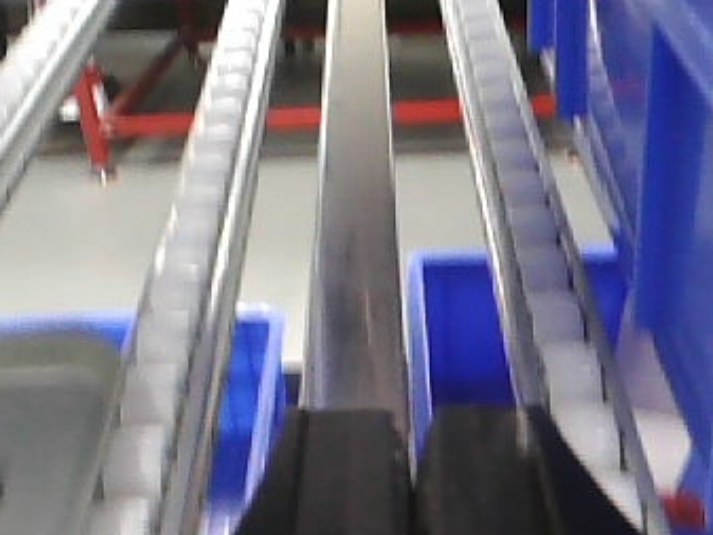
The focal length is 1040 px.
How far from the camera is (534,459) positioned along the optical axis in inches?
3.99

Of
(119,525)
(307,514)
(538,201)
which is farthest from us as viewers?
(538,201)

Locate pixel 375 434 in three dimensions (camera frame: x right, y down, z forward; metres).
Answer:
(0.002, 0.017, 0.108)

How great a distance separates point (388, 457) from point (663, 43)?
0.921ft

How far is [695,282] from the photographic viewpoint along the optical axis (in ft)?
1.172

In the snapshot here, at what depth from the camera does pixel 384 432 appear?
0.355 ft

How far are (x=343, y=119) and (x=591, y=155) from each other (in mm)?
148

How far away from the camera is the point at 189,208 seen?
22.36 inches

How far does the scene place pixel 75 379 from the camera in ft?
1.414

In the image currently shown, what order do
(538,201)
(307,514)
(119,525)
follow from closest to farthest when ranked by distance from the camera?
(307,514) < (119,525) < (538,201)

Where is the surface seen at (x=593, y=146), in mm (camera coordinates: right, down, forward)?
(132, -67, 577)

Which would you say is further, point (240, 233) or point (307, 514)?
point (240, 233)

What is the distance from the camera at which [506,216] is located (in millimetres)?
535

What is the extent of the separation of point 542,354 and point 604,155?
0.158 m

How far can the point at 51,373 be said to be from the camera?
1.423 feet

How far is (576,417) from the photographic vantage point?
40.5cm

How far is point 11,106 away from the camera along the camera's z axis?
28.08 inches

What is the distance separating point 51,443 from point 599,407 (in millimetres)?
207

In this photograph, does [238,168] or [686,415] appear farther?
[238,168]

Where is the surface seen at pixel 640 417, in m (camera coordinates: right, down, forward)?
(0.116, 0.062, 0.432)

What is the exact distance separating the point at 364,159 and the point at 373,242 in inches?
3.83

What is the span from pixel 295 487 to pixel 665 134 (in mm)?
297
